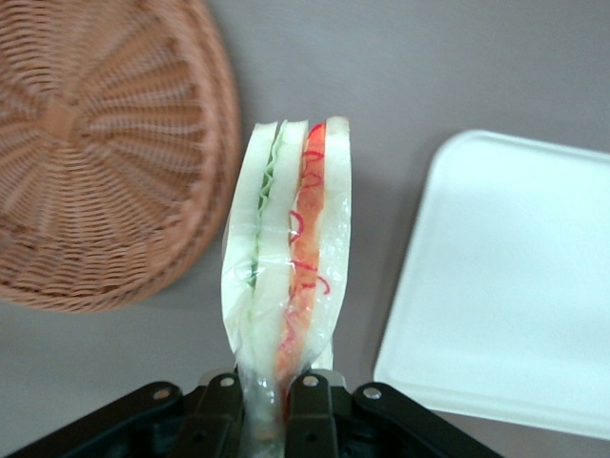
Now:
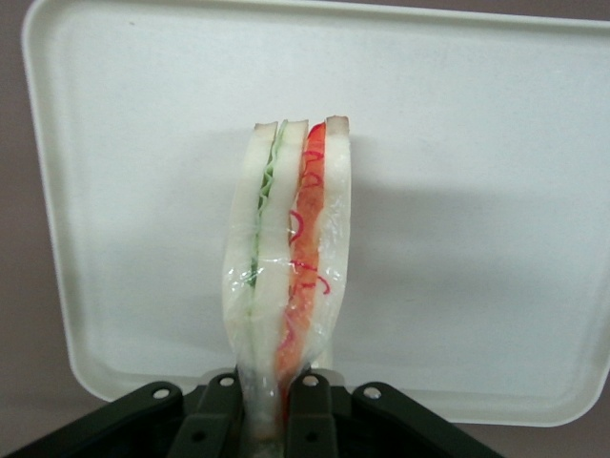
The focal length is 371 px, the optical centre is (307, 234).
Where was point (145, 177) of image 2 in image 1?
[470, 250]
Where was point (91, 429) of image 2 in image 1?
on the gripper
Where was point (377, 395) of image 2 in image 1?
on the gripper
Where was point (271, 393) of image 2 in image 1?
moved
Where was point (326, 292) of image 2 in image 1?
moved
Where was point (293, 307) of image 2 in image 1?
moved
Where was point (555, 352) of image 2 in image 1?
out of view
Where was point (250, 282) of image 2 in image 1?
moved
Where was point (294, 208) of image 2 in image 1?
moved
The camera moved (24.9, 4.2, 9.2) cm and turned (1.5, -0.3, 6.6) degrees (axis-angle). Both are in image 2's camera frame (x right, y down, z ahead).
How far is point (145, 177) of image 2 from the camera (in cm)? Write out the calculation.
Same point in image 1: (470, 250)
Lens distortion: small
Without the rotation = (470, 250) rotated by (-1.5, 0.3, -6.6) degrees = (474, 241)
Shift in x = 474 - 145 = 329 px
Pixels from centre = 474 - 307 = 167 px
Depth = (focal length × move right - pixels from centre × move ahead) / shift = (371 × 24.9 - 167 × 9.2) / 329 = (9237.9 - 1536.4) / 329 = 7701.5 / 329 = 23.4 cm
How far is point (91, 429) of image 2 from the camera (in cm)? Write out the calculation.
Same point in image 1: it moves with the camera, so can't triangulate
Depth ≈ 9.4 cm
